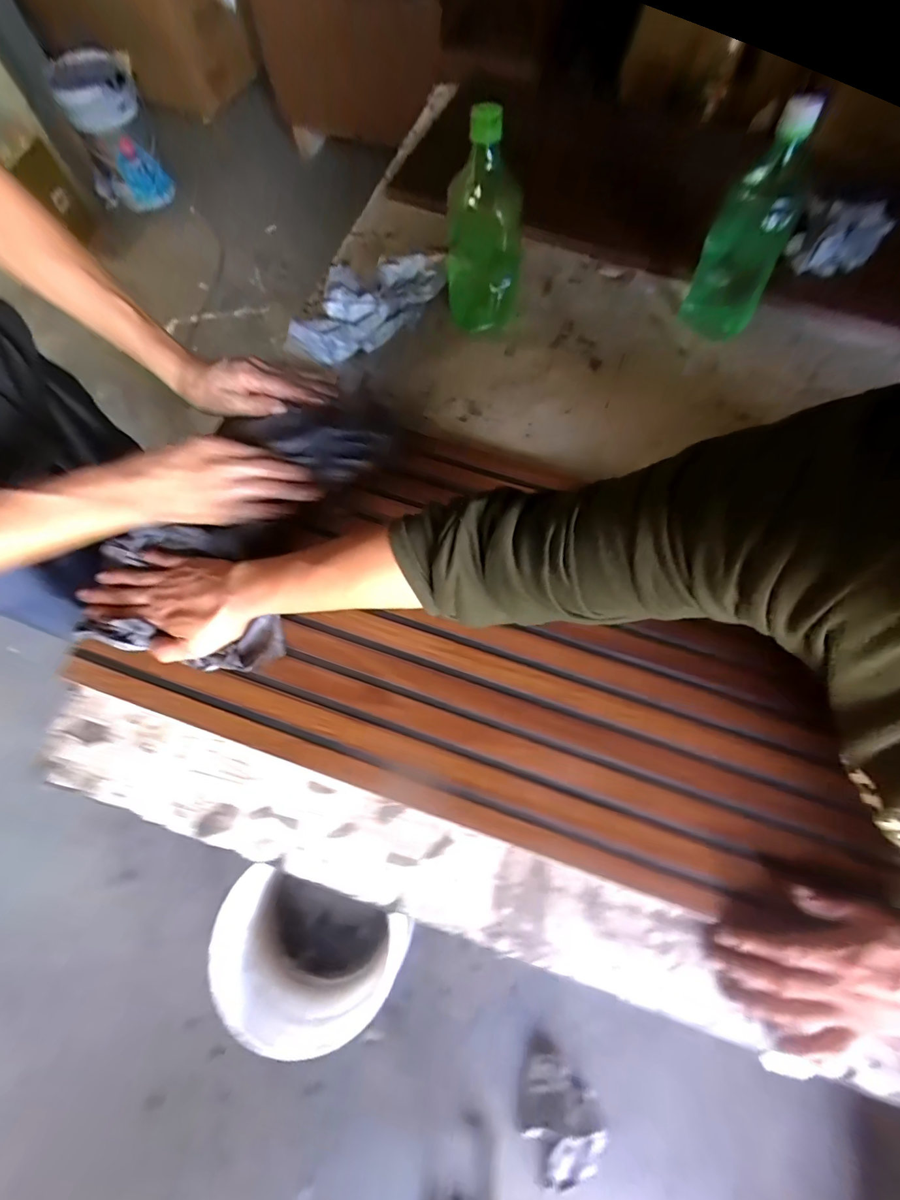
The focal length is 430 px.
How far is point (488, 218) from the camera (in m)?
0.45
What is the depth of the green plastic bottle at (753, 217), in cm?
51.5
